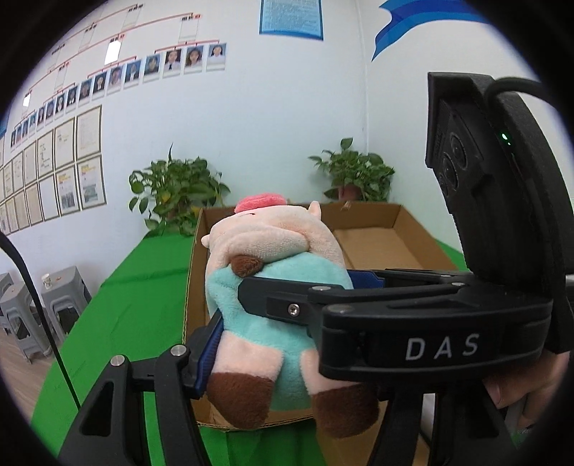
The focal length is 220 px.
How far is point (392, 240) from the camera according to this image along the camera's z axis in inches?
18.03

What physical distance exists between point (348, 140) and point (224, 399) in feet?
4.40

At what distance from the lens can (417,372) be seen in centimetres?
4.6

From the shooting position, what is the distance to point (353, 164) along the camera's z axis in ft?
3.43

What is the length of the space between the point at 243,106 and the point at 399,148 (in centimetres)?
84.6

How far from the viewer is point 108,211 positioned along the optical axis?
1002 mm

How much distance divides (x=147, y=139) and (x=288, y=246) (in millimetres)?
1283

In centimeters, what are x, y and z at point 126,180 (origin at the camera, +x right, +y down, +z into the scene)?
(-94.5, -39.1, 97.5)

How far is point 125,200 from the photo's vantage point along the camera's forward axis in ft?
3.33

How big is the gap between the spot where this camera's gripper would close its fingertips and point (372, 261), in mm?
313

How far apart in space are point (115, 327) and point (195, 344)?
38.0cm

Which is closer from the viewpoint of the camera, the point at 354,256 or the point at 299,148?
the point at 354,256

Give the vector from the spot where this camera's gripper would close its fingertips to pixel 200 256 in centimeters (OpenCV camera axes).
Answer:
(-13.0, -2.2, 17.3)

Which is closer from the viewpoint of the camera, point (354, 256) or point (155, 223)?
point (354, 256)

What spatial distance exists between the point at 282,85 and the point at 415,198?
0.93 meters

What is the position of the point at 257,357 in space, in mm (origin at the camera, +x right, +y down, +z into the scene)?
(-13, 45, 82)

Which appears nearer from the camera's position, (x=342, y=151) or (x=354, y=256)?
(x=354, y=256)

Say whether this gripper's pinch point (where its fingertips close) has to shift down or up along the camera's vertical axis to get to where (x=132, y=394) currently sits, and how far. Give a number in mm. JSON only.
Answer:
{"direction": "down", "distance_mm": 21}

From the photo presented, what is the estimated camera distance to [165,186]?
835 mm

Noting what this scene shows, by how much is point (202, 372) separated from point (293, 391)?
0.04m

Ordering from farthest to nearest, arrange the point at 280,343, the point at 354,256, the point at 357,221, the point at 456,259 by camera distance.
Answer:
the point at 456,259
the point at 357,221
the point at 354,256
the point at 280,343

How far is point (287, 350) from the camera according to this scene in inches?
3.44

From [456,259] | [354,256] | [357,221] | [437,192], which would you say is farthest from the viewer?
[437,192]

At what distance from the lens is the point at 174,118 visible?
924mm

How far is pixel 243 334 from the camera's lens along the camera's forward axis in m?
0.09

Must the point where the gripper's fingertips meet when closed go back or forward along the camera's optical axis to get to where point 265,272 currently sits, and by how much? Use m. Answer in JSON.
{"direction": "back", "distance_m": 0.027}

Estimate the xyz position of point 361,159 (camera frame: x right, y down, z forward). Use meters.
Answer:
(0.381, -0.467, 1.057)
